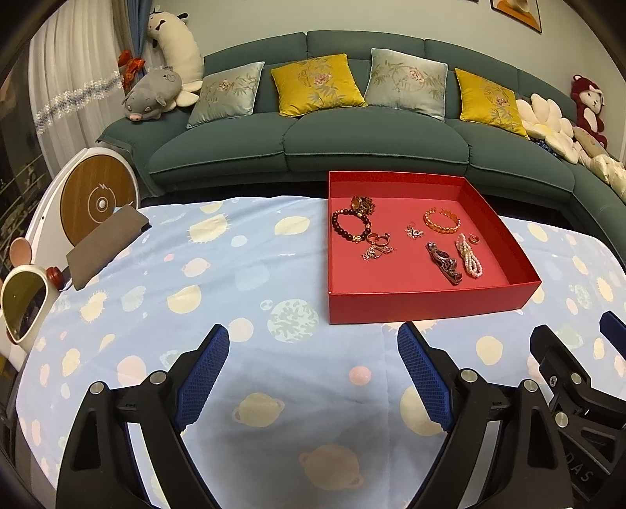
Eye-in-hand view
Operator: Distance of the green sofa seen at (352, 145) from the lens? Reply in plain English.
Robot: That's 30.2 inches.
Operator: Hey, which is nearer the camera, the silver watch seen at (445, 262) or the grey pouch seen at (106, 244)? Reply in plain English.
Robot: The silver watch is closer to the camera.
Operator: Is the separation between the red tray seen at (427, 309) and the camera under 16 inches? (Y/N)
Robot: Y
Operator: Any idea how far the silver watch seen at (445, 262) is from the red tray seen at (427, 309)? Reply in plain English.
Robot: It comes to 3.5 inches.
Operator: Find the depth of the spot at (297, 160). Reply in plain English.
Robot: Approximately 32.9 inches.
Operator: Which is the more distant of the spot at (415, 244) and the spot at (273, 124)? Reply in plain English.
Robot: It's the spot at (273, 124).
